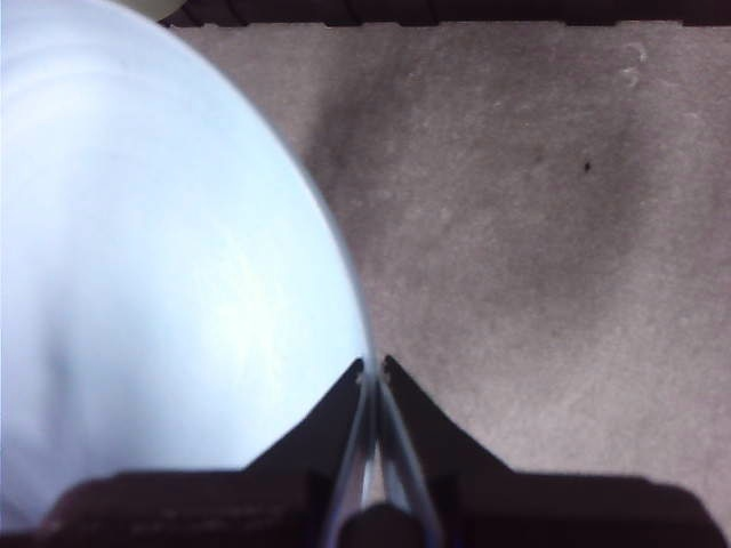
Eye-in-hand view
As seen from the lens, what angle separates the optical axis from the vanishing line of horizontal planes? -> 63°
